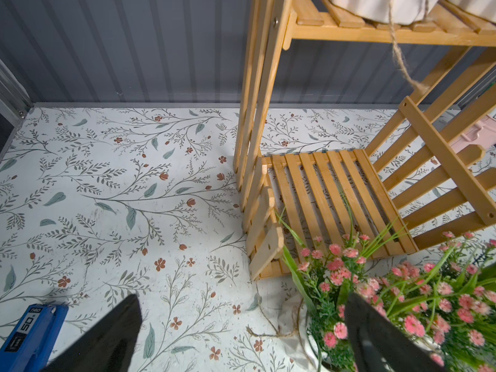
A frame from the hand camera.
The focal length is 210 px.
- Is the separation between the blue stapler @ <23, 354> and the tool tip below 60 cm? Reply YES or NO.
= YES.
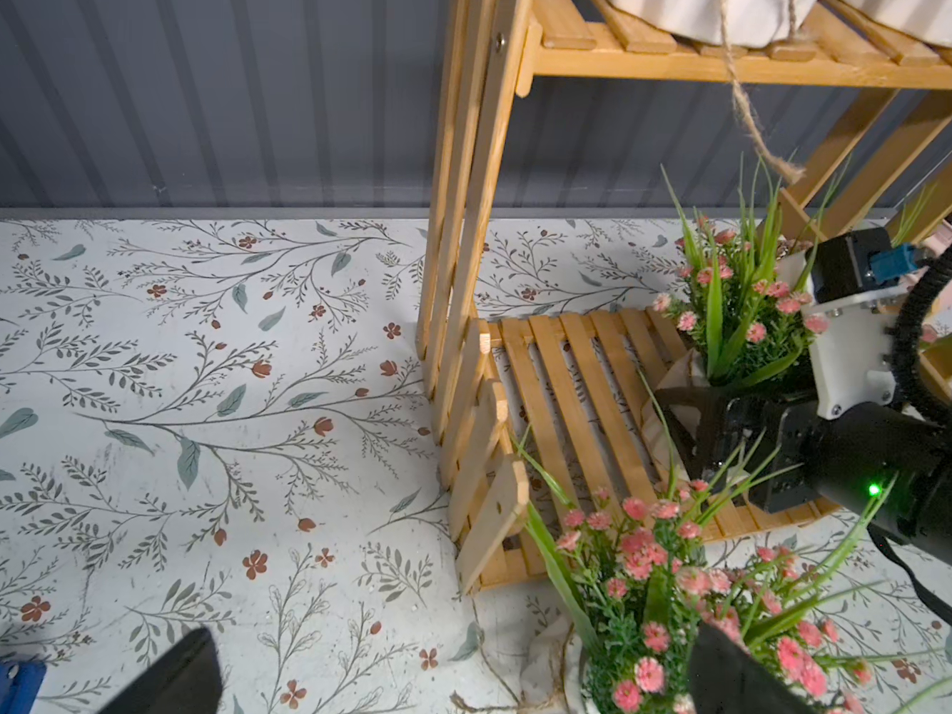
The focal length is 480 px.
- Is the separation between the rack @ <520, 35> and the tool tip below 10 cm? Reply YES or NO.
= NO.
